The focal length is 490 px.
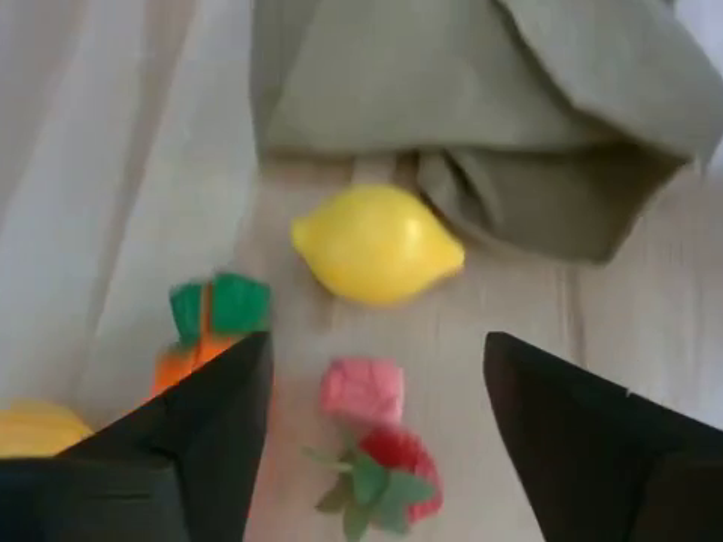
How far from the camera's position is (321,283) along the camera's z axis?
0.580 feet

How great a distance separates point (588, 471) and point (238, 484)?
5.4 centimetres

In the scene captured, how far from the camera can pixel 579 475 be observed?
75 millimetres

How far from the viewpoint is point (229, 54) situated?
0.22 metres

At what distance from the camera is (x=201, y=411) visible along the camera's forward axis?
68 mm

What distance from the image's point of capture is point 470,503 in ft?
0.58

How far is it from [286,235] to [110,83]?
106 millimetres

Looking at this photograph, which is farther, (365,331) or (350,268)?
(365,331)

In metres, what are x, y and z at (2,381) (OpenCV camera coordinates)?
(-0.128, 0.039, 0.169)

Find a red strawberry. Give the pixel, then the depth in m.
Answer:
(386,459), 0.151 m

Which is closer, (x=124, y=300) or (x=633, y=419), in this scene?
(x=633, y=419)

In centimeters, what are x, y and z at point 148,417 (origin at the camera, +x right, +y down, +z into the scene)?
(-2.9, 2.0, 6.6)

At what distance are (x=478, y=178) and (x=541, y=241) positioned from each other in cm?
3.7

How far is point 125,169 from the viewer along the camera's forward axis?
0.20 meters

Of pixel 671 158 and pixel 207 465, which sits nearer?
pixel 207 465

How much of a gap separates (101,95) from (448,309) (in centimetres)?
17.5

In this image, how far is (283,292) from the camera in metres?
0.19

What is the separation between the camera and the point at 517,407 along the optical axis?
0.09 m

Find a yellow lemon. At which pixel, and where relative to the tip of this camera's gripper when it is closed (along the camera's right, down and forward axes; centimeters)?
(375, 244), offset (-0.2, -2.7, 5.4)
